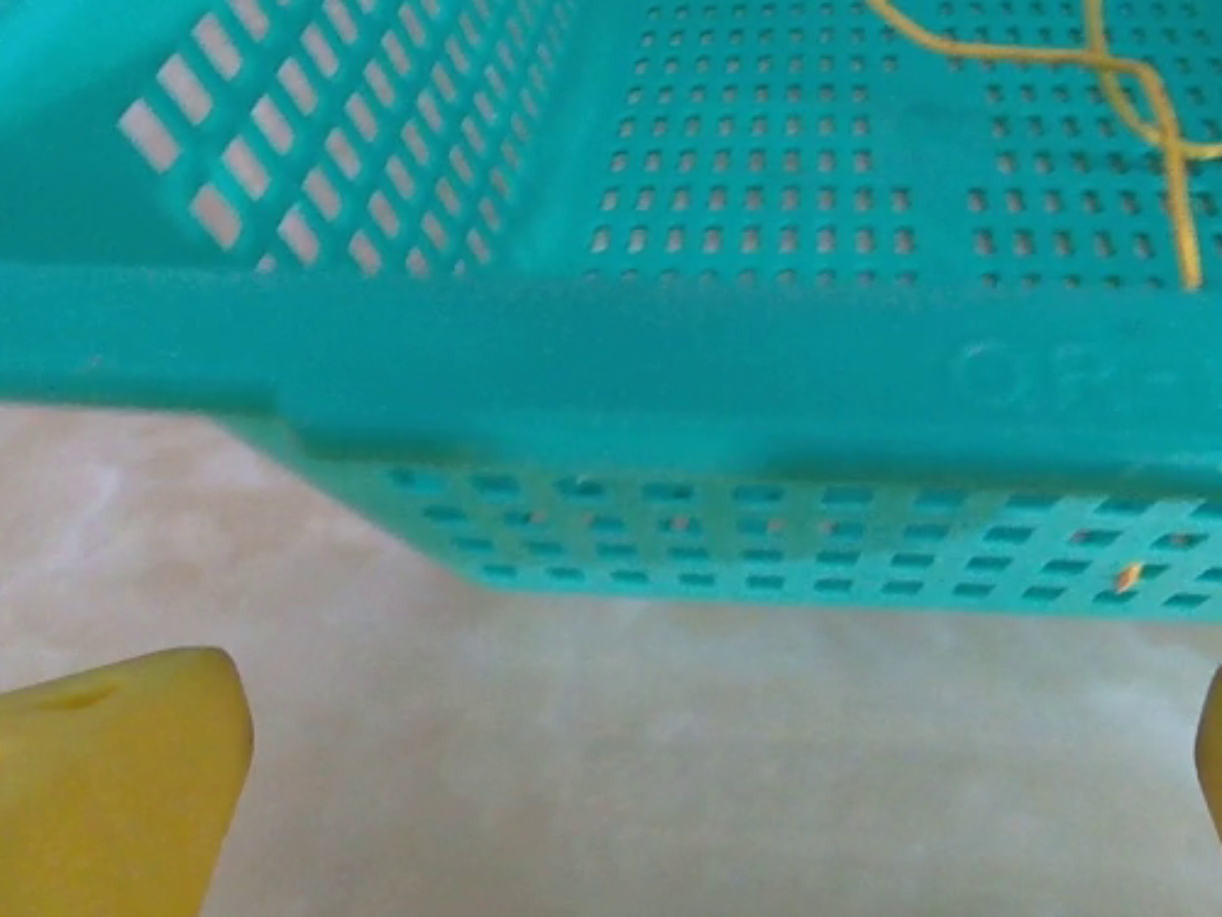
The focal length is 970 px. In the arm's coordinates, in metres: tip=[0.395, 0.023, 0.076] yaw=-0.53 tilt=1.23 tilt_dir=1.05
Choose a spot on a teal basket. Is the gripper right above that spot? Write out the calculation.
Teal basket: pixel (438, 128)
Spot straight below the gripper: (720, 706)
Error right in the picture ≈ -0.059 m
Error up in the picture ≈ 0.129 m
Picture right, in the arm's axes = (cos(yaw), sin(yaw)) = (cos(-0.53), sin(-0.53)) = (0.863, -0.506)
Picture up, in the arm's axes = (-sin(yaw), cos(yaw)) = (0.506, 0.863)
Move = error right × picture right + error up × picture up = -0.059 × (0.863, -0.506) + 0.129 × (0.506, 0.863) = (0.014, 0.141) m
Target = tip + move = (0.395, 0.023) + (0.014, 0.141) = (0.409, 0.164) m
Length of the move = √(0.014² + 0.141²) = 0.142 m
Lined up (within 0.02 m)? 0.142 ≥ 0.02, so no
